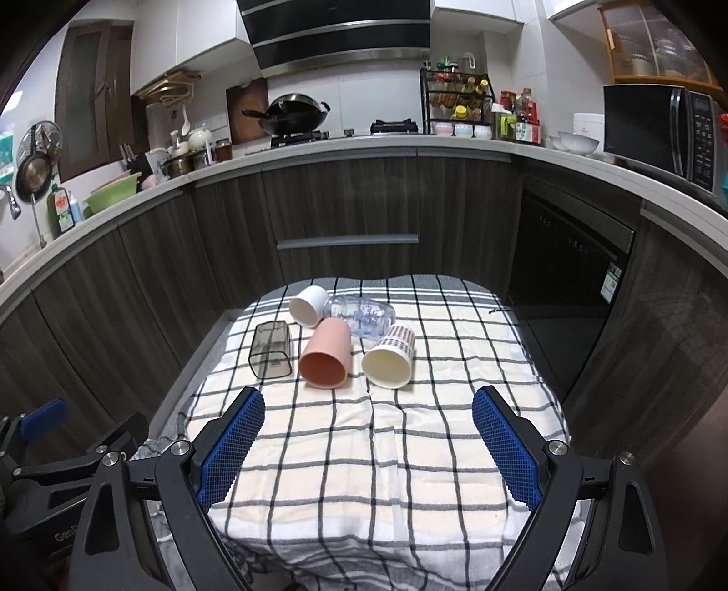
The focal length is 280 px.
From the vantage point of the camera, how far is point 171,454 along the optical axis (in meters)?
0.064

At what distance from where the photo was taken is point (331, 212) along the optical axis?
1.046 meters

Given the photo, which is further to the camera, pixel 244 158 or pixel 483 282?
pixel 483 282

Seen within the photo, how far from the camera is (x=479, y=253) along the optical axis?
1085mm

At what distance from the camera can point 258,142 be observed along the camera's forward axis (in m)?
1.345

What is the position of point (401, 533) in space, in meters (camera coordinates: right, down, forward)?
(0.036, 0.240, 0.232)

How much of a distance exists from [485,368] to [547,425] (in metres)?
0.143

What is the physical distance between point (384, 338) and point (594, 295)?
53.5 cm

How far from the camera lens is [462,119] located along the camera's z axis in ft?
3.413

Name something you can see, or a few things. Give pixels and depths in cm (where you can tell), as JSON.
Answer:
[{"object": "dark clear square cup", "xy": [271, 349]}, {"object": "white cup", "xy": [308, 306], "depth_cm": 52.2}, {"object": "clear glass", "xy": [362, 315]}, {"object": "pink cup", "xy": [326, 353], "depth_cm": 38.7}, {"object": "striped paper cup", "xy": [391, 357], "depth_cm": 38.9}]

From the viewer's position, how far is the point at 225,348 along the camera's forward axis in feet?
1.700

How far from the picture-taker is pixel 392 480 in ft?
0.951

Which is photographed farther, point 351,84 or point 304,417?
point 351,84

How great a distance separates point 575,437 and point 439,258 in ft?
2.770

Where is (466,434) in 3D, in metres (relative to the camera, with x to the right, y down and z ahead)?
(0.131, 0.163, 0.333)

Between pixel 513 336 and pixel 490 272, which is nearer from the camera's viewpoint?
pixel 513 336

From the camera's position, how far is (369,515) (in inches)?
10.01

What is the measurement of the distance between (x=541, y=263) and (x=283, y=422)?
2.895 ft
